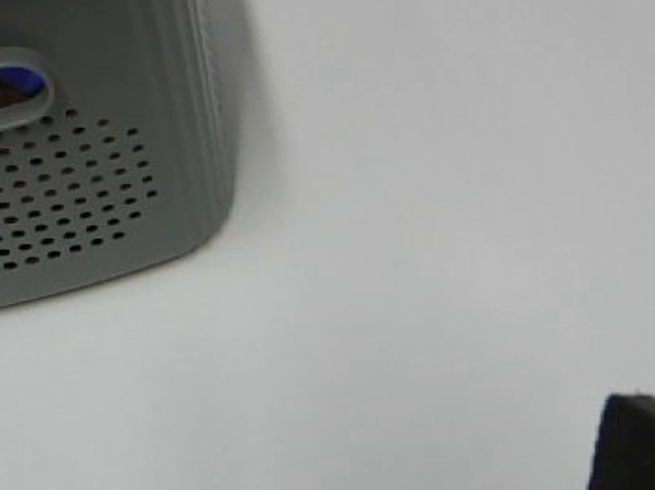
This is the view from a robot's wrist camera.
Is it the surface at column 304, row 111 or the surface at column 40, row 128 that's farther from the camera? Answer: the surface at column 304, row 111
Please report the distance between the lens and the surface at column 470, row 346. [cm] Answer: 41.4 cm
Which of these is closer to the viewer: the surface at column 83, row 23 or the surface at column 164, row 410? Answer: the surface at column 83, row 23
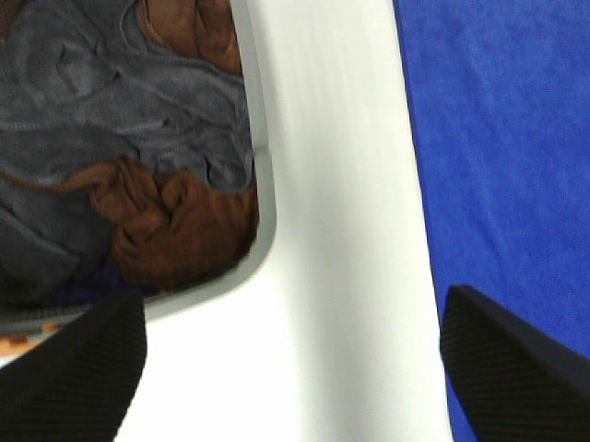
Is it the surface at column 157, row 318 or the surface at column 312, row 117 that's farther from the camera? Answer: the surface at column 312, row 117
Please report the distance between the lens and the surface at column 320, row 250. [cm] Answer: 43.3 cm
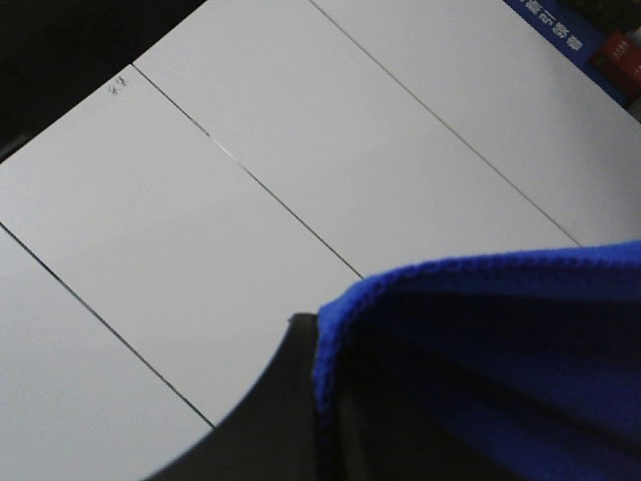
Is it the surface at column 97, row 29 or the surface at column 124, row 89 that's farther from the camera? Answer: the surface at column 97, row 29
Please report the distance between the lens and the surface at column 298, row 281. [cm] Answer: 88.9 cm
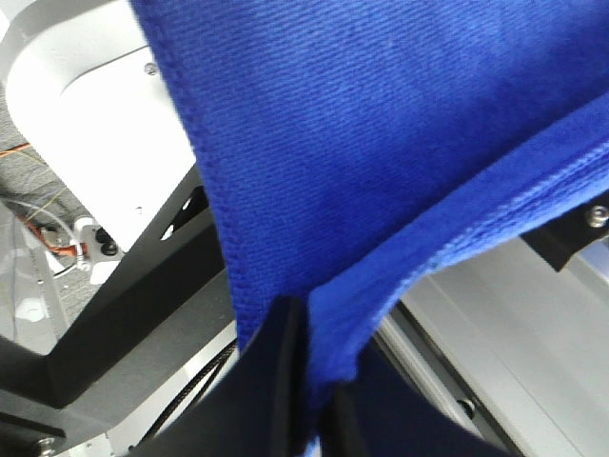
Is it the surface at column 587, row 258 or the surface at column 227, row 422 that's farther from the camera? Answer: the surface at column 587, row 258
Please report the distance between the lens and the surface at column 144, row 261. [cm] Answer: 25.3 cm
